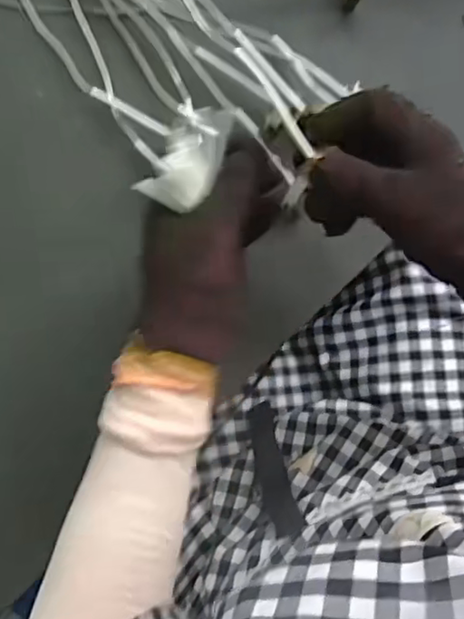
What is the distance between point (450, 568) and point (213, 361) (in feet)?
0.641

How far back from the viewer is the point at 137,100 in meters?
0.522

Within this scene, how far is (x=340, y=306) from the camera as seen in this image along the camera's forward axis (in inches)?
23.67

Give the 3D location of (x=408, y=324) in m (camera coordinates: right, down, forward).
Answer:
(0.165, 0.014, 0.560)

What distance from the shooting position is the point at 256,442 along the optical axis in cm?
53.9

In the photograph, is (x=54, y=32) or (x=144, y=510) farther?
(x=54, y=32)

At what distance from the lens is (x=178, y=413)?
385 millimetres

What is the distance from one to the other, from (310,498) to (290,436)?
10.0 centimetres

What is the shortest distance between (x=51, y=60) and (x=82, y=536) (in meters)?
0.394

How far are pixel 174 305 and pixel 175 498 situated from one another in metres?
0.121

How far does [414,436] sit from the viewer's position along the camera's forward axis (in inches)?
19.38

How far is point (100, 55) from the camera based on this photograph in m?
0.527

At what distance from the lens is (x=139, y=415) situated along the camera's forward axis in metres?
0.381

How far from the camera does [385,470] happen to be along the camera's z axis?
0.432 m

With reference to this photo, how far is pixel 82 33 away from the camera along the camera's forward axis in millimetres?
529

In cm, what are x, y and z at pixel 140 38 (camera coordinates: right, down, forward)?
(-7.3, -22.4, 51.8)

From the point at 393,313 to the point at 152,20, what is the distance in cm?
32.7

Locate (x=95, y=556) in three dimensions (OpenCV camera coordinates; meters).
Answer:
(-0.078, 0.145, 0.372)

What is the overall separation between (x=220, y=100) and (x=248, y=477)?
0.316m
